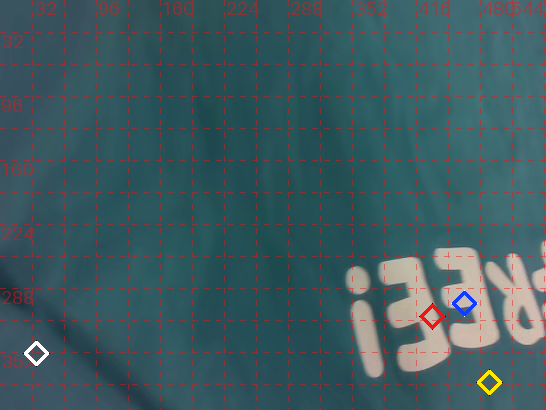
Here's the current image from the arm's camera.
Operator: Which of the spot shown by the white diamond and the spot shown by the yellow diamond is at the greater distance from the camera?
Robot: the spot shown by the yellow diamond
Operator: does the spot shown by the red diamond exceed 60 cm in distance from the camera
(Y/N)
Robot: N
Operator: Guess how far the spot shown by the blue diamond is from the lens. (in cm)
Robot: 31.2 cm
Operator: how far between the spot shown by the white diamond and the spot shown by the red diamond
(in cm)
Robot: 18.8 cm
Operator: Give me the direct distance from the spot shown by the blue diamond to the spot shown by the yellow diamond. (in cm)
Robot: 4.1 cm
